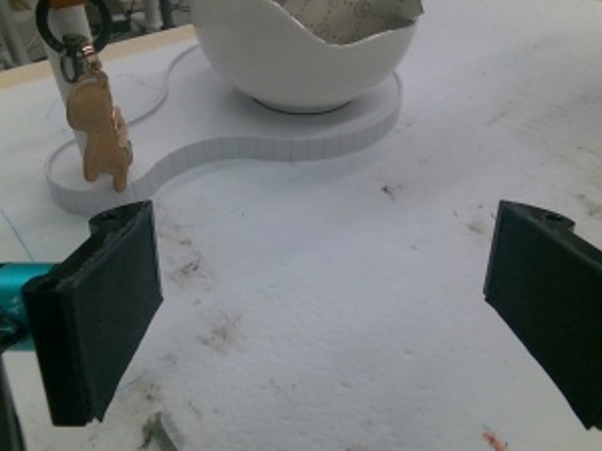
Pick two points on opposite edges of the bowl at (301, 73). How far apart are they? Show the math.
True size ≈ 11.6 cm
Opposite edges: (193, 9), (383, 80)
Apparent size = √((383 - 193)² + (80 - 9)²) = 203 px
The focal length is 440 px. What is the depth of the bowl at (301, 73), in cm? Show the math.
Distance from the camera = focal length · true size / apparent size = 440 · 11.6 / 203 = 25.1 cm
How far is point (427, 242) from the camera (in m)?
0.221
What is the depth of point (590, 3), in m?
0.546
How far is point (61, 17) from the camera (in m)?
0.168
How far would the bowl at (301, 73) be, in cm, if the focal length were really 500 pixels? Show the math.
Distance from the camera = focal length · true size / apparent size = 500 · 11.6 / 203 = 28.6 cm
